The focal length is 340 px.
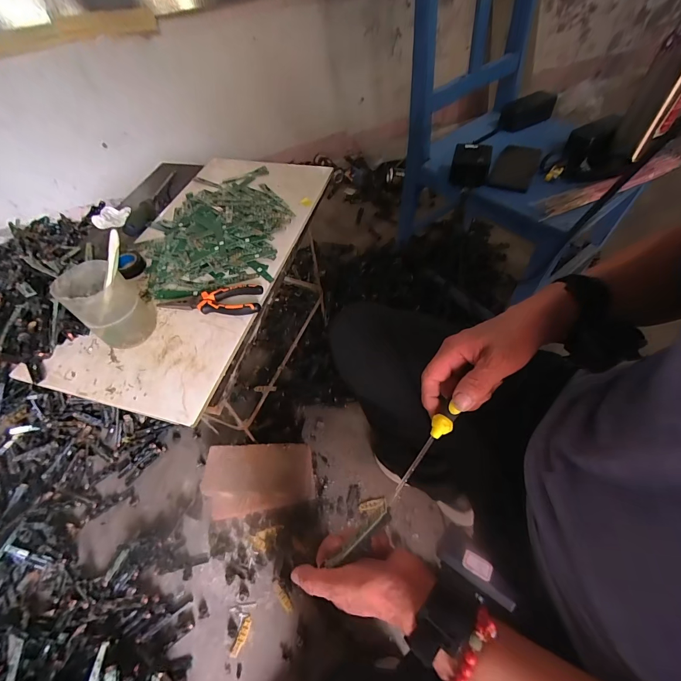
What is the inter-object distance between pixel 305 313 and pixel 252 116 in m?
0.778

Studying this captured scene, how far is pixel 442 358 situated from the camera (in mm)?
330

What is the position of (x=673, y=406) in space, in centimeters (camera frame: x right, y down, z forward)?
(23.2, 4.6, 23.8)

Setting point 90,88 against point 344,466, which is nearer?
point 344,466

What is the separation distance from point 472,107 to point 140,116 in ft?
3.719

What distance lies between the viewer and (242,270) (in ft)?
1.821

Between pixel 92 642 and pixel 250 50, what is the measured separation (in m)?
1.426

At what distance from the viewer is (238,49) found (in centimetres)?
97.1

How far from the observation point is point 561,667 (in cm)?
24.5

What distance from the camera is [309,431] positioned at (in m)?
0.847

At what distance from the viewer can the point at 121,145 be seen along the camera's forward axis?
117.1 centimetres

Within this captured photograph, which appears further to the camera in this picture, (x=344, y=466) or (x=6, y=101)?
(x=6, y=101)

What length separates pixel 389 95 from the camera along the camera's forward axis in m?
1.112

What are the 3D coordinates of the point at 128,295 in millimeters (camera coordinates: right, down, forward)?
(-270, -58, 433)

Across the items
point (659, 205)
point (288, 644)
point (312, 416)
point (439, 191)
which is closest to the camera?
point (288, 644)

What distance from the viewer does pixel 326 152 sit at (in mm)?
1258

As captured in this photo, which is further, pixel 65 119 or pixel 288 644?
pixel 65 119

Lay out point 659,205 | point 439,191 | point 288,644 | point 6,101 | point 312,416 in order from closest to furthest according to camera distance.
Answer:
point 288,644 → point 439,191 → point 312,416 → point 6,101 → point 659,205

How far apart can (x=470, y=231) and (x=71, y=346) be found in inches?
42.32

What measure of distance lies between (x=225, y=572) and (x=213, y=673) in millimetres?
147

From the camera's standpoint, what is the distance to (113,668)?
573 millimetres

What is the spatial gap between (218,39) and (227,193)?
0.628 m

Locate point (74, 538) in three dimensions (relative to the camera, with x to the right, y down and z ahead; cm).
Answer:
(-57.3, 42.6, 73.3)
